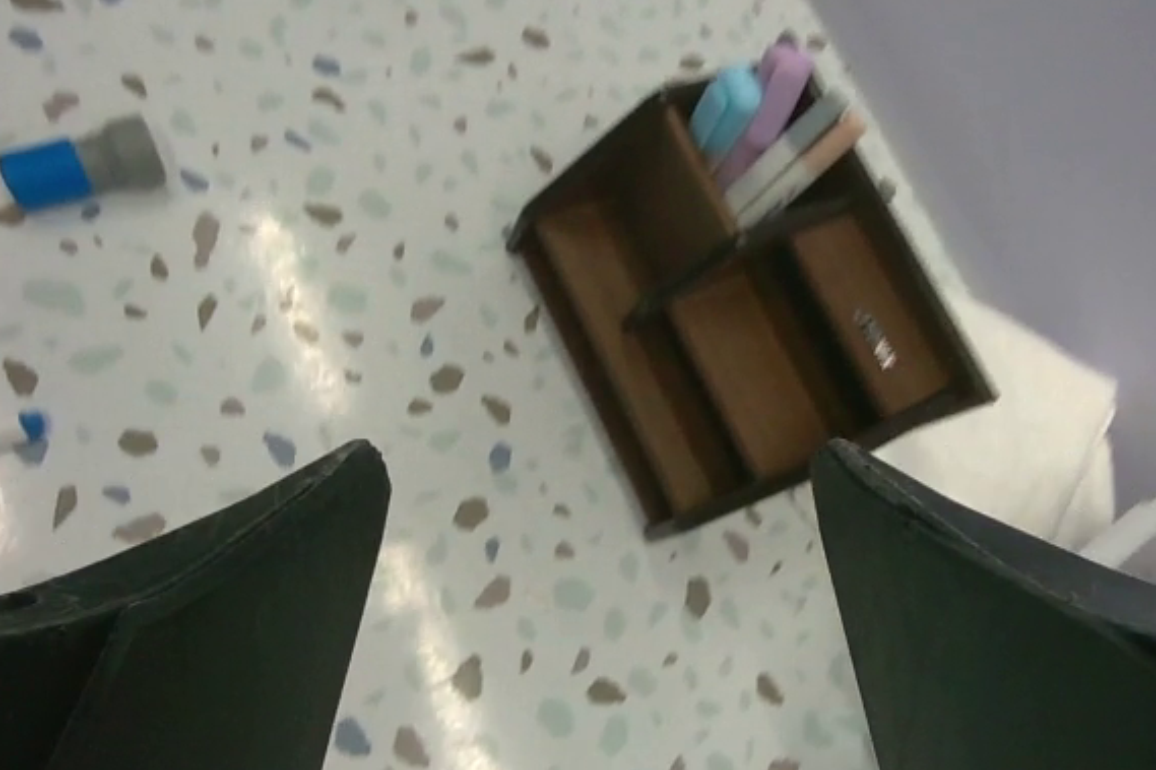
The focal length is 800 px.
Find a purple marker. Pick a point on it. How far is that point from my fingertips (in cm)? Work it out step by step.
Where the fingertips would meet: pixel (595, 458), depth ≈ 14.9 cm
Purple marker: pixel (783, 70), depth ≈ 36.2 cm
Forward = object depth - fingertip depth = 36.2 - 14.9 = 21.3 cm
Right of the fingertips ≈ 8.3 cm
Down from the fingertips ≈ -15.1 cm
Total distance = sqrt(forward^2 + right^2 + down^2) = sqrt(21.3^2 + 8.3^2 + (-15.1)^2) = 27.4 cm
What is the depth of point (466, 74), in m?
0.49
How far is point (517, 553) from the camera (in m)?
0.40
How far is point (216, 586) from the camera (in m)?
0.09
